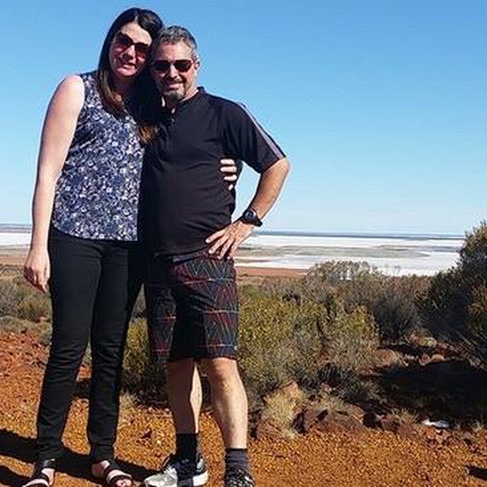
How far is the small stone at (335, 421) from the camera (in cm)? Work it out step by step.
Opposite edges: (313, 426), (365, 428)
Actual size ≈ 36.1 cm
Apparent size = √((365 − 313)² + (428 − 426)²) = 52 px
Focal length ≈ 760 px
Depth = focal length × actual size / apparent size = 760 × 36.1 / 52 = 527.6 cm
